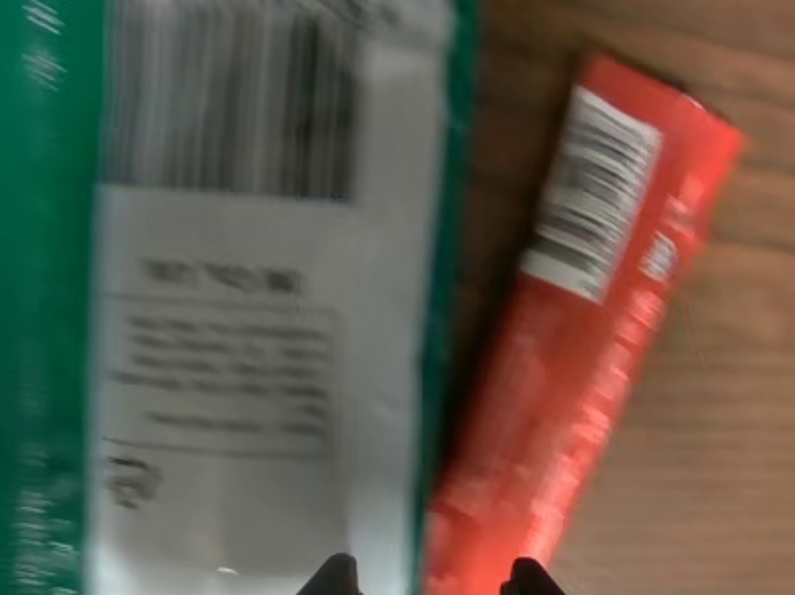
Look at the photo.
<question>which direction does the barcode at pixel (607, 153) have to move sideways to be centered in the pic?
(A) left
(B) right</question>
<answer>A</answer>
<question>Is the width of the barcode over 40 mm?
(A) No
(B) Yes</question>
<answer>A</answer>
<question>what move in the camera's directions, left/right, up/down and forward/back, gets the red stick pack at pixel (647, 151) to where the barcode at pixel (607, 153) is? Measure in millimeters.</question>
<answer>Left 8 mm, down 1 mm, back 3 mm</answer>
